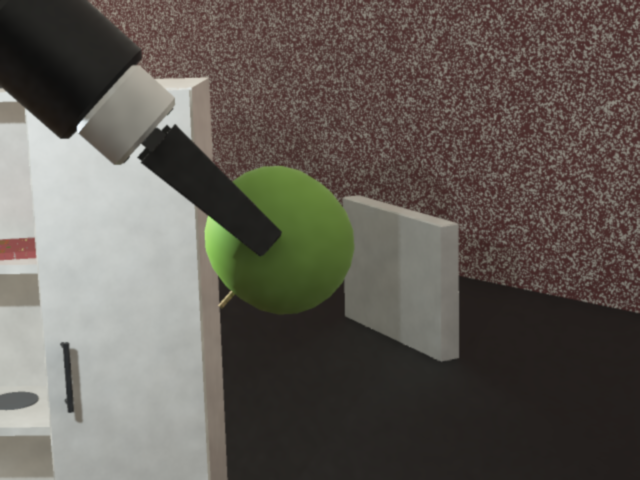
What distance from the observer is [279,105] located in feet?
16.52

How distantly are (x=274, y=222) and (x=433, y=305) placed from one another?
2884 mm

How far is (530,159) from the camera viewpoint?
4.10 meters

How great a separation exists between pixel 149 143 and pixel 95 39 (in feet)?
0.22

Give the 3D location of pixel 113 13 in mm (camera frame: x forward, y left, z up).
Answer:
(5850, 1031, 1131)

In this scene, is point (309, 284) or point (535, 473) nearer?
point (309, 284)

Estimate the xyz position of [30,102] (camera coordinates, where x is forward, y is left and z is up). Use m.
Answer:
(0.555, 0.137, 0.065)

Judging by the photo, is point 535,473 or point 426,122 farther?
point 426,122

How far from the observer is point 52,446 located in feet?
6.49

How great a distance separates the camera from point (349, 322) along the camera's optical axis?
3.85m

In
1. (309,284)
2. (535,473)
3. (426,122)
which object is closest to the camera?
(309,284)

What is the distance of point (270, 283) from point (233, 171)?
15.762ft

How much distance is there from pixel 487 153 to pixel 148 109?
3.79 m

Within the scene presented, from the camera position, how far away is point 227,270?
1.879 ft

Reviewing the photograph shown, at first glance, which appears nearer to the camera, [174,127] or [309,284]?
[174,127]

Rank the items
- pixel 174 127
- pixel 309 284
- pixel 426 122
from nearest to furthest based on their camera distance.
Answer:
pixel 174 127
pixel 309 284
pixel 426 122

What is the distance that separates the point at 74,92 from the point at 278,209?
4.33 inches

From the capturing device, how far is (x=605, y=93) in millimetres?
3831

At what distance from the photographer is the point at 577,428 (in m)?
2.88

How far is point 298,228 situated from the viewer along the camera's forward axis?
56.1 cm

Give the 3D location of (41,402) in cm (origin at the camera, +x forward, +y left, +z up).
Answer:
(223.7, 53.2, -31.0)

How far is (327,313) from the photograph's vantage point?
3.96m

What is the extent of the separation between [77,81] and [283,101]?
14.756 ft
